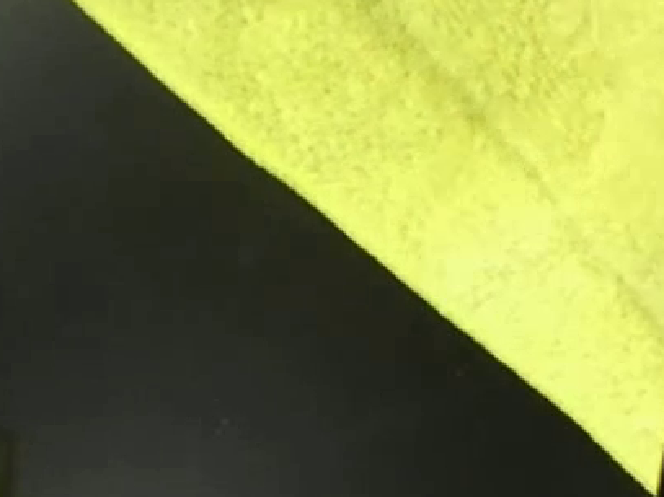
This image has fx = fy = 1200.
What's the camera's distance to the towel at <451, 88>?
(A) 475 mm
(B) 249 mm
B
How far does pixel <358, 318> lie from the point of view of this shot?
(A) 144 mm
(B) 76 mm
(C) 521 mm
(D) 274 mm
D
how far apart the towel at <451, 88> and pixel <263, 424>
(A) 23 mm
(B) 45 mm
(C) 174 mm
(D) 89 mm
D
Distance of pixel <110, 109> relative to pixel <17, 87>?
(A) 14 mm
(B) 25 mm
B
Pixel <263, 424> is how far from the camera?
(A) 149 mm
(B) 532 mm
(C) 281 mm
(D) 1007 mm
C
Distance from pixel <20, 388> to pixel <457, 328>?
(A) 108 mm
(B) 224 mm
A
How far off is pixel <358, 318> from pixel <385, 349>? No need to be exact.
9 mm
Need depth of pixel <457, 328> from the camera.
(A) 269 mm
(B) 749 mm
(C) 449 mm
A
